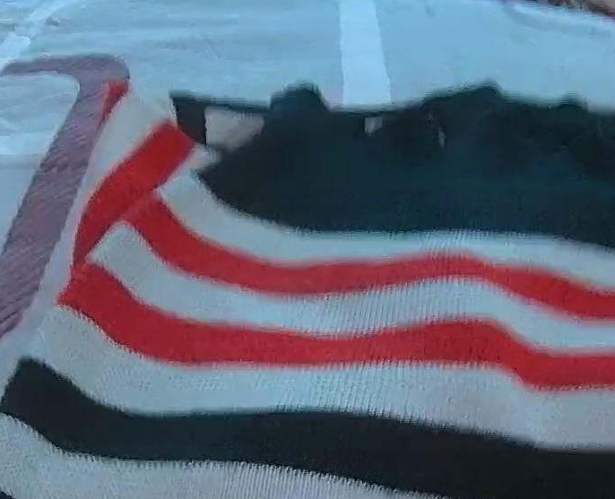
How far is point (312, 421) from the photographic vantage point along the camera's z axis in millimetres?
148

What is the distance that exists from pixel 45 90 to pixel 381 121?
7.45 inches

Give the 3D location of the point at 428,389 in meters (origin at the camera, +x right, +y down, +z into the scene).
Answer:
(0.029, 0.032, 0.154)

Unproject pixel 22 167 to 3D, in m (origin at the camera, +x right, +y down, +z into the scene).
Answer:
(-0.130, -0.042, 0.290)

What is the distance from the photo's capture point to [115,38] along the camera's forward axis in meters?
0.406

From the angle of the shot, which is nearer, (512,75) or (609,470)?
(609,470)

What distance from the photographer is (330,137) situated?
27.0cm

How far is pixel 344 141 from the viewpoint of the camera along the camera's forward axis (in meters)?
0.270

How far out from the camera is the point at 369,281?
7.57 inches

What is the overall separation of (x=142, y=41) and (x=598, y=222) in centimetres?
29.4

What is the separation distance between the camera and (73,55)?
0.385 metres

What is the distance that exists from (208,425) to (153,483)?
20 mm

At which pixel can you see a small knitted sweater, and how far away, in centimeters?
[462, 406], 15.1 centimeters

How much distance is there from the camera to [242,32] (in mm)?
407

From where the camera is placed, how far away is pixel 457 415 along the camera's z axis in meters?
0.149

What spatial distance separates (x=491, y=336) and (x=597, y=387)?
3.1cm

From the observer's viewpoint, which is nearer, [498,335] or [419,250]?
[498,335]

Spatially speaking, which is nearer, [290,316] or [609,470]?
[609,470]
